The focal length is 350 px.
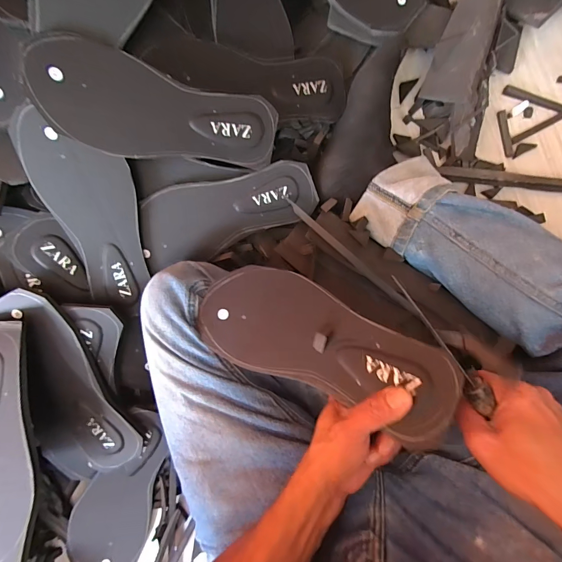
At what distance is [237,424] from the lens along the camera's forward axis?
1.185 feet

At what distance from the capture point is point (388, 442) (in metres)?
0.280

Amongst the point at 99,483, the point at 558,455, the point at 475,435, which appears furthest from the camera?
the point at 99,483

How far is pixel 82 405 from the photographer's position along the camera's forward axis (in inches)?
17.09

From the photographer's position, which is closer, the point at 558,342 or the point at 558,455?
the point at 558,455

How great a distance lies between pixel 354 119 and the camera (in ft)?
1.393

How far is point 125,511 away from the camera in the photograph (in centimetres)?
47.8

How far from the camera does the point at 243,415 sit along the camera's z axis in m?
0.360

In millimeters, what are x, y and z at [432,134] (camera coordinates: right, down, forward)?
(207, -200, 473)

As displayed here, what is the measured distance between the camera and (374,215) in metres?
0.425

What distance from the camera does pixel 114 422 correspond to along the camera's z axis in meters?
0.439

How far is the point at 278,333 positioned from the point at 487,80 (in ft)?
1.409

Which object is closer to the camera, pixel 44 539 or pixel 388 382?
pixel 388 382

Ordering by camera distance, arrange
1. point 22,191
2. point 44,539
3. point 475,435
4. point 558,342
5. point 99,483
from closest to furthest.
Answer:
point 475,435
point 558,342
point 22,191
point 99,483
point 44,539

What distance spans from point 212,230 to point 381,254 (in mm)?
213

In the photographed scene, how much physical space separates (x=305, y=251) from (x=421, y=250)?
140 mm

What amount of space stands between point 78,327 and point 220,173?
25.1cm

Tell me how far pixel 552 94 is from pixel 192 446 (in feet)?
2.090

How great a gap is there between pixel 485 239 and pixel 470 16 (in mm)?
293

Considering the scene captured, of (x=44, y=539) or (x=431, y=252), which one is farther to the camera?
(x=44, y=539)

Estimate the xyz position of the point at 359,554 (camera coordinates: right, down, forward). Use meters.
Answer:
(0.071, 0.245, 0.309)

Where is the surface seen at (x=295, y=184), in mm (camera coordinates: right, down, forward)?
(18, -121, 432)

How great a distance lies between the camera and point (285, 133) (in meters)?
0.469
